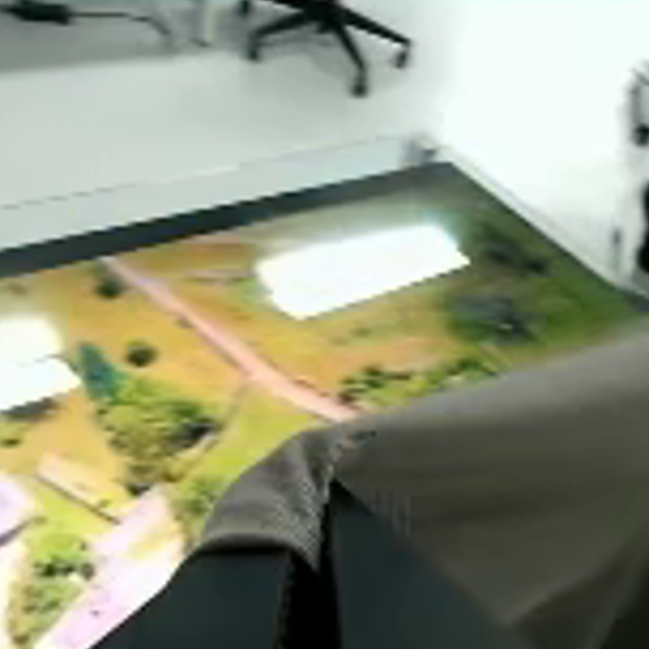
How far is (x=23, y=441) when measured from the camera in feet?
2.93

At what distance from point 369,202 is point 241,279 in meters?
0.27

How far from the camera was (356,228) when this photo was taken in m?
1.30

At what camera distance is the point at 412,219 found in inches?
53.08

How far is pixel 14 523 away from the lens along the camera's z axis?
0.82 meters

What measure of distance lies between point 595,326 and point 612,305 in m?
0.07

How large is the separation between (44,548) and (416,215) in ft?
2.38

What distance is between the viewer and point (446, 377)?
110.8 cm

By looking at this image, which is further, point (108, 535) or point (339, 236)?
point (339, 236)

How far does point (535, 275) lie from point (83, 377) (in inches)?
24.30

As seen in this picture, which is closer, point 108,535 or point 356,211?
point 108,535

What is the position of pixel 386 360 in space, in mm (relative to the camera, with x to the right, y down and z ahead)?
(67, 39, 1106)

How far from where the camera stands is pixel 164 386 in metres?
0.99

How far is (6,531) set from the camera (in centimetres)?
81.1

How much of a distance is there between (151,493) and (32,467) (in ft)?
0.34

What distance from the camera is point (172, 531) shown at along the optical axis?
858 millimetres

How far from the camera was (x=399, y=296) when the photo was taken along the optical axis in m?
1.21

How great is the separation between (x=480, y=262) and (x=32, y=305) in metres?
0.57

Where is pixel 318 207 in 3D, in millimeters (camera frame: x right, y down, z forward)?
(-8, -150, 1316)

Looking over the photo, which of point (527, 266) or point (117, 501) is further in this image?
point (527, 266)

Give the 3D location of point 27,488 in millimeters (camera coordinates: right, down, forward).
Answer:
(-249, 138, 854)
